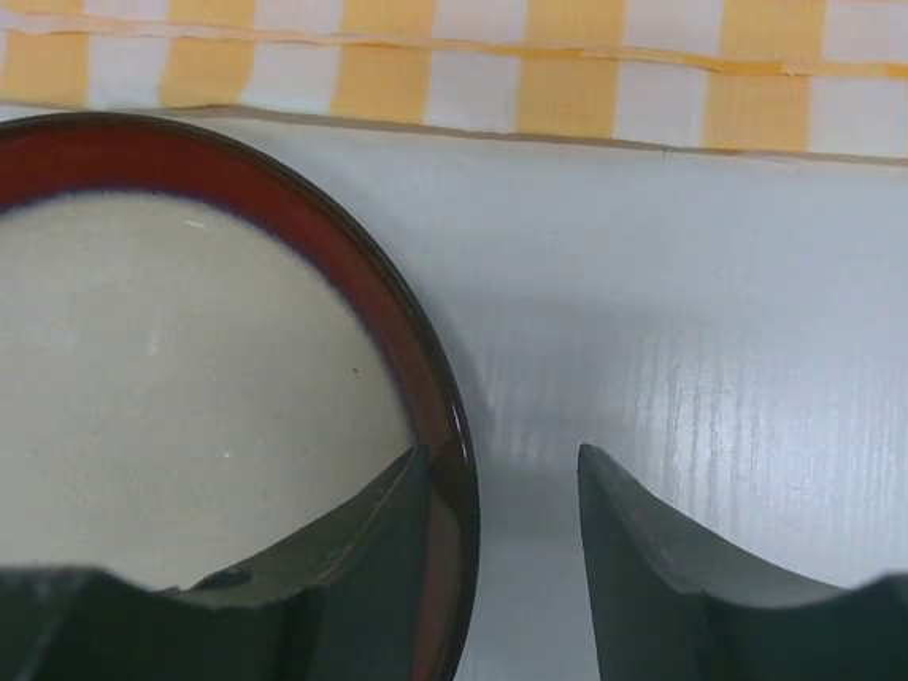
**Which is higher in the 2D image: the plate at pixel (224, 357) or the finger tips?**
The plate at pixel (224, 357)

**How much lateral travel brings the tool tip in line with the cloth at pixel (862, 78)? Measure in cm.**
Right by 9.1 centimeters

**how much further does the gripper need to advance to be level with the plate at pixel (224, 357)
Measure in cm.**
3.1 centimeters

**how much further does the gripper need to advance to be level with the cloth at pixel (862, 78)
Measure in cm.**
7.8 centimeters

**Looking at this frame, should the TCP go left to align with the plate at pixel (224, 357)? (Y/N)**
Y

